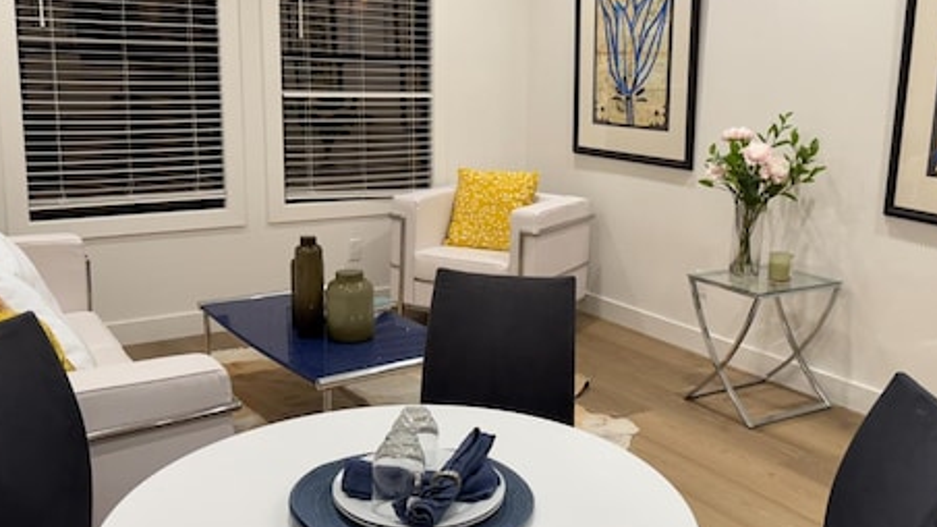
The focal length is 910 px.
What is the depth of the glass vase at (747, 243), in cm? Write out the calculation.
Edges: (744, 203), (737, 276)
Physical span ≈ 30.7 cm
Span in pixels = √((744 - 737)² + (276 - 203)²) = 73 px
Depth = focal length × physical span / span in pixels = 910 × 30.7 / 73 = 382.7 cm
